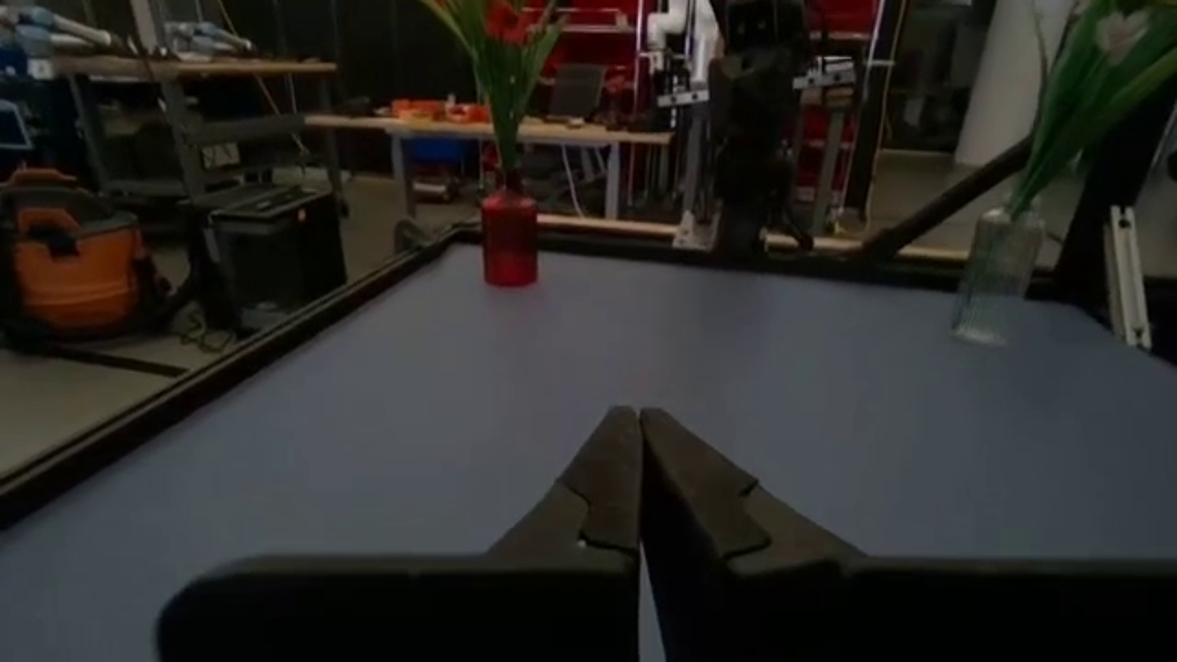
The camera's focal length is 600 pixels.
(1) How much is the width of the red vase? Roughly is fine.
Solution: Roughly 2 inches.
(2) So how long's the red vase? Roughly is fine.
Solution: Roughly 5 inches.
